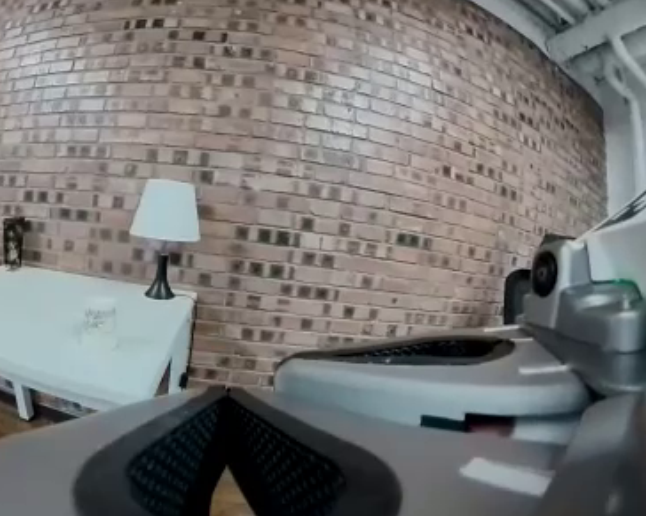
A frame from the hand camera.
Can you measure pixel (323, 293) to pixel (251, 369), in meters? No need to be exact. 0.41 m
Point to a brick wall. (370, 128)
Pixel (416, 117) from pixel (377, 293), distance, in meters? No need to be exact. 0.74 m
